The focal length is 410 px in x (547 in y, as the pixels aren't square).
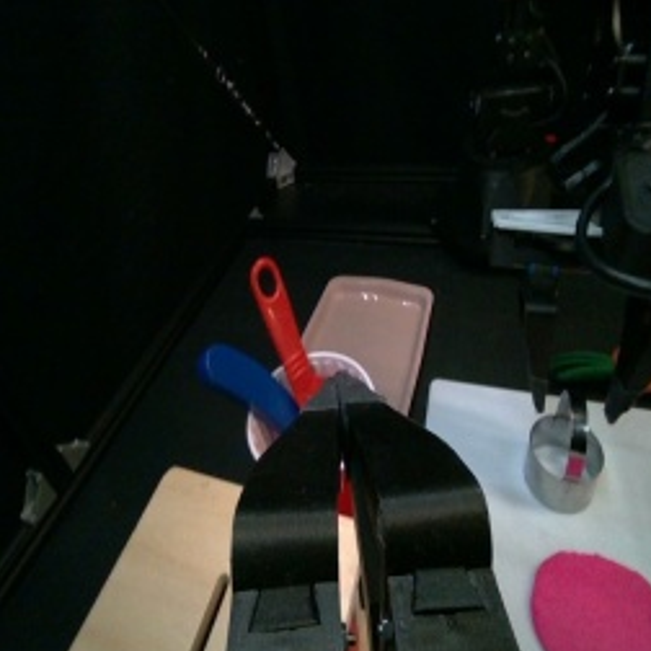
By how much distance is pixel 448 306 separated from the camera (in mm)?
522

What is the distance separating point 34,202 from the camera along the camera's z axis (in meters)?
0.395

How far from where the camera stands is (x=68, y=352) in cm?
43.5

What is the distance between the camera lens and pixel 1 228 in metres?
0.370

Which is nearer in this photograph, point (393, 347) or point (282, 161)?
point (393, 347)

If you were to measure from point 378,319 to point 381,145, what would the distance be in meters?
0.340

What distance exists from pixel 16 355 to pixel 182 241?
24.7 centimetres

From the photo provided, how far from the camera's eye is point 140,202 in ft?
1.691

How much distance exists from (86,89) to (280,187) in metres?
0.421

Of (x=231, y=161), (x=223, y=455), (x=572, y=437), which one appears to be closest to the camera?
(x=572, y=437)

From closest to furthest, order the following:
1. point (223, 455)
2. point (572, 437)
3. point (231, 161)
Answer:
point (572, 437) → point (223, 455) → point (231, 161)

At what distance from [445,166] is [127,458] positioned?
614mm

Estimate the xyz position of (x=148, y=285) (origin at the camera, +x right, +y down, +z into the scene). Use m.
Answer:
(-0.234, -0.040, 0.535)

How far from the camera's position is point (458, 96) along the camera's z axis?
671 mm

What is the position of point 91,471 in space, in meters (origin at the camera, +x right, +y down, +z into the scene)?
(-0.260, 0.122, 0.447)

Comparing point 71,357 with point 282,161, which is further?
point 282,161

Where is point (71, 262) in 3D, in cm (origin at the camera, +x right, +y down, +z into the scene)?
(-27.4, -5.1, 43.3)

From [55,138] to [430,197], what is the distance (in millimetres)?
540

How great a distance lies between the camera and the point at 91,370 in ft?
1.518

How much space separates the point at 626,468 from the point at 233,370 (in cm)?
34.3

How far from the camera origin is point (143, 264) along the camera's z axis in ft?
1.725

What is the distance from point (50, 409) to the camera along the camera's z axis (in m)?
0.420

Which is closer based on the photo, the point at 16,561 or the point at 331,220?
the point at 16,561
